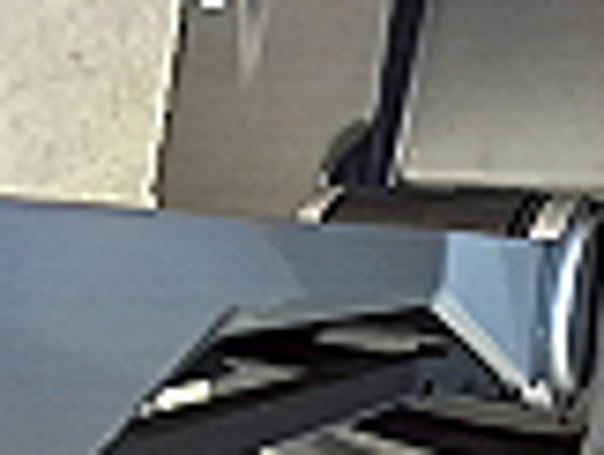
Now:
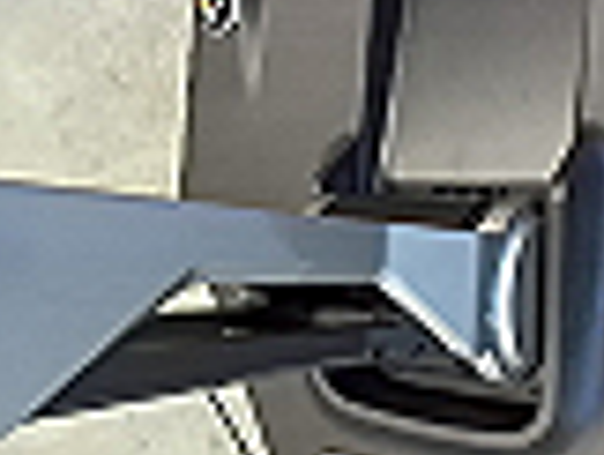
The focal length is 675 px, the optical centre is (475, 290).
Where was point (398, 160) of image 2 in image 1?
[415, 158]
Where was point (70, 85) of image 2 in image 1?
[26, 66]
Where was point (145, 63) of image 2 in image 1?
[114, 45]
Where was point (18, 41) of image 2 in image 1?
out of view
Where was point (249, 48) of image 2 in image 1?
[249, 22]
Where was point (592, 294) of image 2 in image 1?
out of view
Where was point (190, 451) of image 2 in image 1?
out of view
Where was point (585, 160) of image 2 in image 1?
out of view
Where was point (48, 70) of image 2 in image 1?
[2, 51]
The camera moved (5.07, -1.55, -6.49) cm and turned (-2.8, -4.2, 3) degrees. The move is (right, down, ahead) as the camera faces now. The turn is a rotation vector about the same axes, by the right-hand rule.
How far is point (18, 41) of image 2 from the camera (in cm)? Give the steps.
Match in image 1: out of view, so can't triangulate
Estimated depth ≈ 124.6 cm
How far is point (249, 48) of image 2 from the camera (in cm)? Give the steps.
Match in image 1: (249, 22)
Lens distortion: small
Corrected for the turn = (249, 22) rotated by (2.8, 4.2, -3) degrees = (284, 1)
Disparity in y = 1 − 48 = -47 px
Pixels from centre = 1 − 290 = -289 px
Depth = (focal length × move down − pixels from centre × move ahead) ÷ disparity = (675 × (-1.55) − (-289) × (-6.49)) ÷ (-47) = (-1046.25 − 1875.61) ÷ (-47) = -2921.86 ÷ (-47) = 62.2 cm
